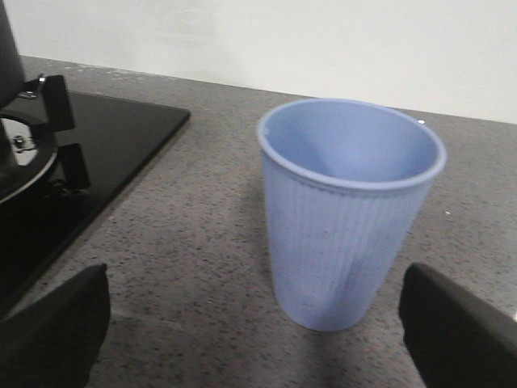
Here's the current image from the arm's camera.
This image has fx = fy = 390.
Operator: Quick question, how long is the pale blue cup, in cm? No need to be exact.
Robot: 11
